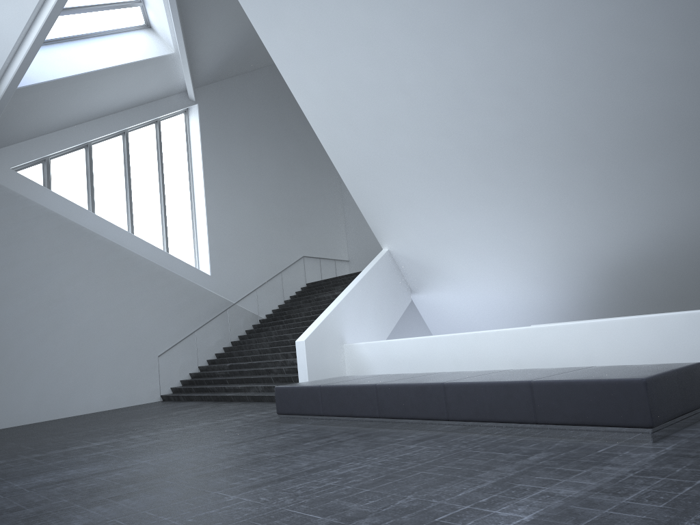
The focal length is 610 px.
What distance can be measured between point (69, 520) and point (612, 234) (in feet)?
35.0

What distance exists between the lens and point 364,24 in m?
11.0

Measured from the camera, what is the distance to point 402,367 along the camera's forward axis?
1273 cm

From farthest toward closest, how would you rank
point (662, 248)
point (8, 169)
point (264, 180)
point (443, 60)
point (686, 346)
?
1. point (264, 180)
2. point (8, 169)
3. point (662, 248)
4. point (443, 60)
5. point (686, 346)

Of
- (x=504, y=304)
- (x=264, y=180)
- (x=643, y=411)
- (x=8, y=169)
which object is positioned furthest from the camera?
(x=264, y=180)

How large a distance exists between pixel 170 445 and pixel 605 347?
665cm

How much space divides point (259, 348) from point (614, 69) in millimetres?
12595

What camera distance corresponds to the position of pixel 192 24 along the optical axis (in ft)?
55.2

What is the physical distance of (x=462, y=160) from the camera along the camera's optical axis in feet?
41.7

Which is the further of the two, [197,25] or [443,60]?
[197,25]

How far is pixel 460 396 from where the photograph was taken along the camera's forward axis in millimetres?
6873

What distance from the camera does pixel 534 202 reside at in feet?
41.1

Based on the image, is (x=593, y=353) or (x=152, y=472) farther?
(x=593, y=353)

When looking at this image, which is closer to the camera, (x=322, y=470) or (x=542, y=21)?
(x=322, y=470)

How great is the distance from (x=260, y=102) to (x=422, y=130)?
40.6ft

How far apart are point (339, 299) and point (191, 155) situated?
906cm

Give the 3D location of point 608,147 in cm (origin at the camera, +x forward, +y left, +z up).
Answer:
(1030, -438, 194)

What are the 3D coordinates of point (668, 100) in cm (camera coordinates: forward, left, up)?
(896, -470, 239)

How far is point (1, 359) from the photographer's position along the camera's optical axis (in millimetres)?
13774

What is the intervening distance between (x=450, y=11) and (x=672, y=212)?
17.2 ft

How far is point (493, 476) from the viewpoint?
4772 millimetres

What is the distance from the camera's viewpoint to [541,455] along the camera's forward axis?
5.32m

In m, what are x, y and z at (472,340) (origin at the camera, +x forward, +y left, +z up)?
(11.37, -2.30, -1.47)
